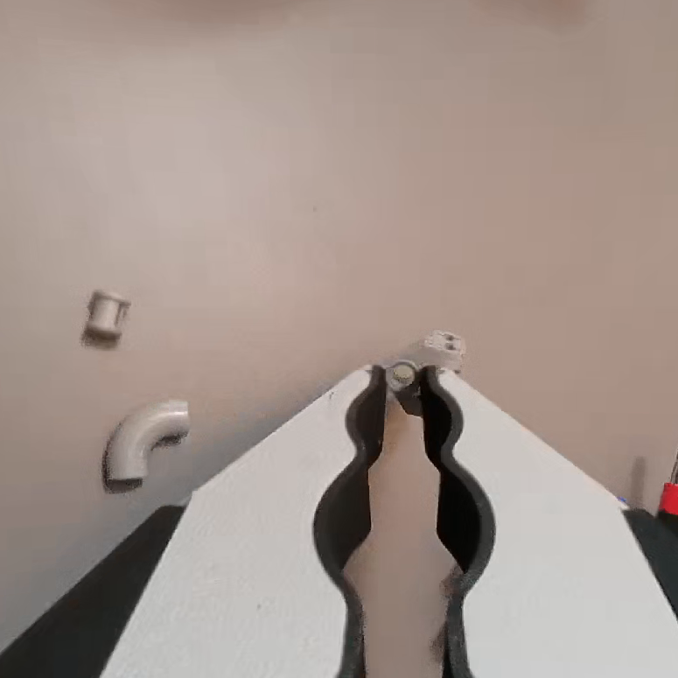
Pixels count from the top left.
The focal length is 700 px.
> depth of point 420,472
About 17.3 cm from the camera.
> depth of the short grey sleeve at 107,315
About 14.8 cm from the camera.
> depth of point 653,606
About 7.3 cm from the camera.
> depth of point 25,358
About 14.7 cm from the camera.
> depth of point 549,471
About 9.7 cm from the camera.
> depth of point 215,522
About 9.1 cm from the camera.
